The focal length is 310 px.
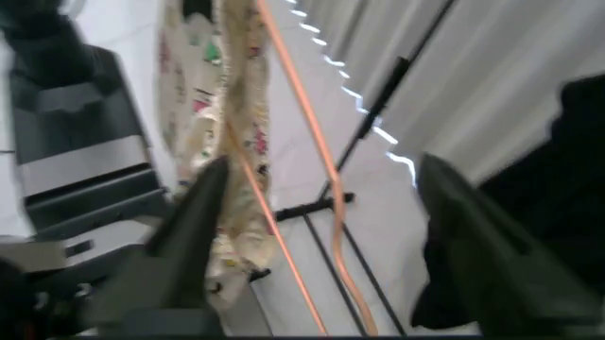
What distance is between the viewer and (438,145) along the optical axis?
1413 millimetres

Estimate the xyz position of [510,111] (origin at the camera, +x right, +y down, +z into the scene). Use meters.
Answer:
(0.773, -0.212, 1.108)

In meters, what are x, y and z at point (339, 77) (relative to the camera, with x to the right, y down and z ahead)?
(0.244, -0.579, 1.919)

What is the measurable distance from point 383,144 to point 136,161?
1.432m

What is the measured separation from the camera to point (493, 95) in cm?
115.1

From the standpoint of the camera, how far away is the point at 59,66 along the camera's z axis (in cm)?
39.6

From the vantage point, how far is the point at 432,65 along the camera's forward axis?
1.362 meters

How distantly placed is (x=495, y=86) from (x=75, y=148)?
4.282ft

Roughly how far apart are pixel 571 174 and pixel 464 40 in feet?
2.906

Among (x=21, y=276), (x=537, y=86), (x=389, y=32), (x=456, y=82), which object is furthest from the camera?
(x=389, y=32)

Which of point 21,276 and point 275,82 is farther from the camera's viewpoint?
point 275,82

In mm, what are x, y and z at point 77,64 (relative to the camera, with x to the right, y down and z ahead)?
(-307, -144, 411)

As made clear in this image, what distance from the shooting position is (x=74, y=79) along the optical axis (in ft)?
1.365

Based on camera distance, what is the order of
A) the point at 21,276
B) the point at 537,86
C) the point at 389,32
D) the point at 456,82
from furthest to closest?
the point at 389,32 > the point at 456,82 > the point at 537,86 > the point at 21,276

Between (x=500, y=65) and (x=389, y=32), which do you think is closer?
(x=500, y=65)

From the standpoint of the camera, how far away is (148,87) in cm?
142.5

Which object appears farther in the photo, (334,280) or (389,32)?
(389,32)

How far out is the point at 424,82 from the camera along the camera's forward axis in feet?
4.647

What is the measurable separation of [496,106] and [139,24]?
1839mm

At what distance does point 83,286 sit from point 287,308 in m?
0.842

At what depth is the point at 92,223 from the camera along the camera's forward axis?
0.361 m

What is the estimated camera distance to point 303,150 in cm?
150.4

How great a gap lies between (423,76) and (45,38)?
4.578 ft
